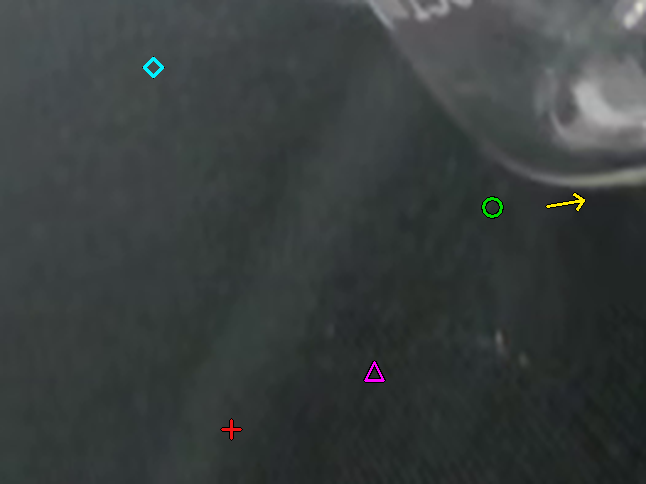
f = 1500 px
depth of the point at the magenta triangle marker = 0.140 m
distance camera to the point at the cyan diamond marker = 0.215 m
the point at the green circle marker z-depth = 0.144 m
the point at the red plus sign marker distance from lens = 0.149 m
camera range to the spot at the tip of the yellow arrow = 0.136 m
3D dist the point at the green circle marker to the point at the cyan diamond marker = 0.084 m
